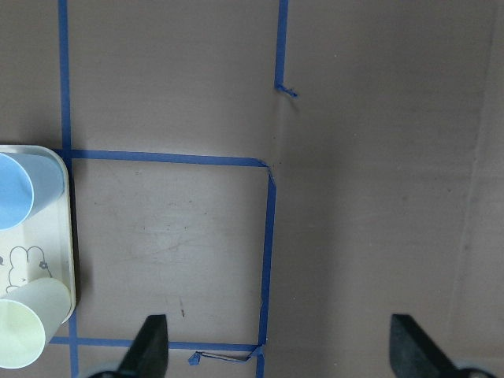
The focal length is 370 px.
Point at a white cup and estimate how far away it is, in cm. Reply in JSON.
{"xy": [34, 310], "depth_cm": 37.2}
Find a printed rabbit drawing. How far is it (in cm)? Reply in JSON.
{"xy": [28, 265], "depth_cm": 44.9}
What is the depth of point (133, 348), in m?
0.118
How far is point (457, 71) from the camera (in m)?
0.414
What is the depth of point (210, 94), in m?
0.415
